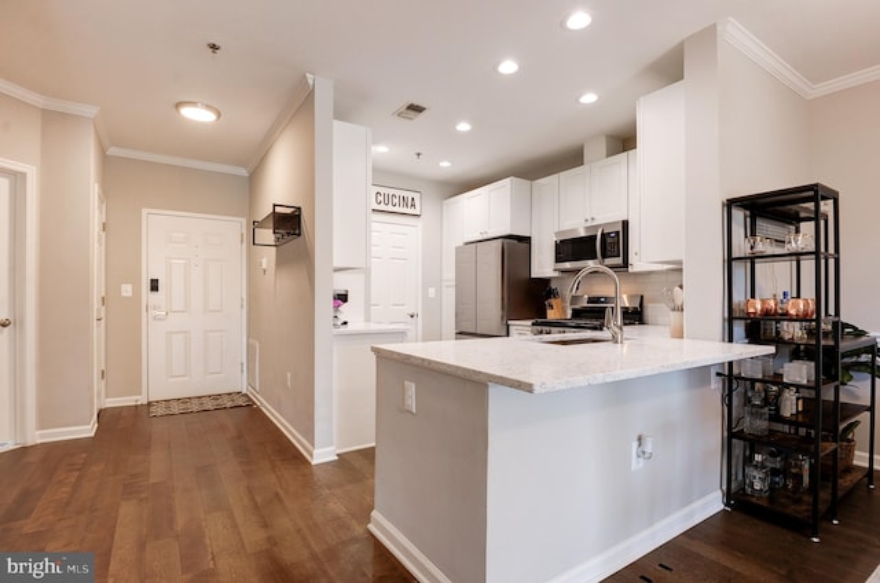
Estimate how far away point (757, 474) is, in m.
2.42
